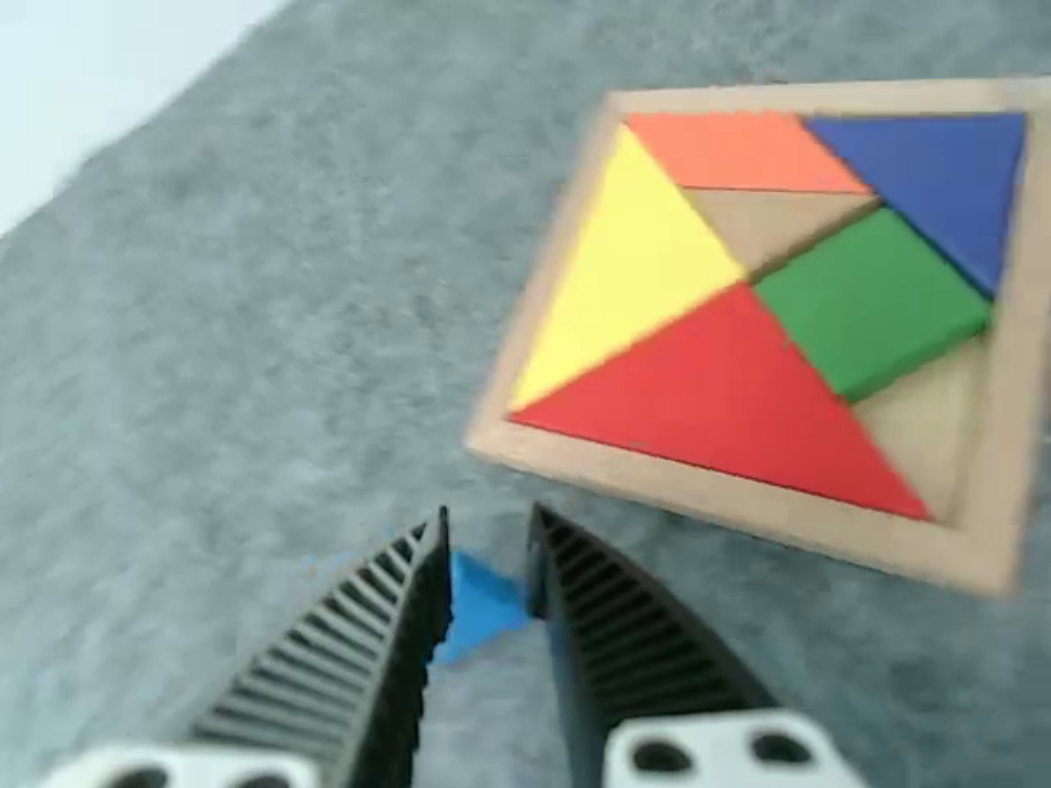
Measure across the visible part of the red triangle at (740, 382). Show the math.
Actual size ≈ 4.2 cm
Edges: (719, 470), (760, 302)
Size in pixels = √((760 - 719)² + (470 - 302)²) = 173 px
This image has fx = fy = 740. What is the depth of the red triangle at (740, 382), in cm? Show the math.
Distance from the camera = focal length · actual size / size in pixels = 740 · 4.2 / 173 = 18.0 cm
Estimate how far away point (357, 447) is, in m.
0.224
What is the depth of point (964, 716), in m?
0.142
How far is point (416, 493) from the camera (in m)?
0.209
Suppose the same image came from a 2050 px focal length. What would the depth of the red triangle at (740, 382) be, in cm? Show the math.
Distance from the camera = focal length · actual size / size in pixels = 2050 · 4.2 / 173 = 49.8 cm
